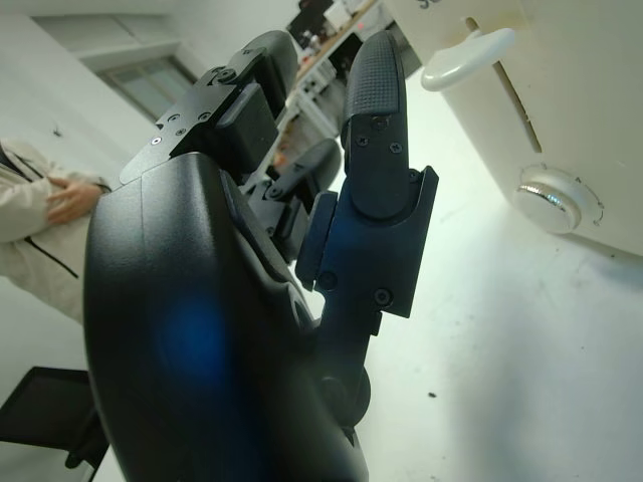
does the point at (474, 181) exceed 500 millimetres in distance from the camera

No.

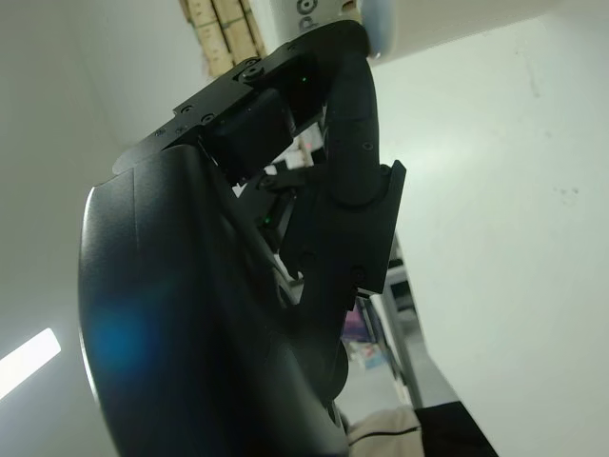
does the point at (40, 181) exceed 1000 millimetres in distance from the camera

Yes.

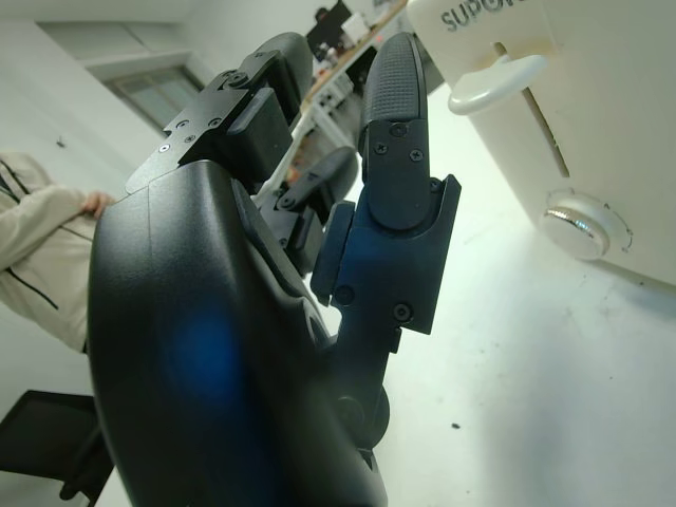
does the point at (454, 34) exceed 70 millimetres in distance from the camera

Yes.

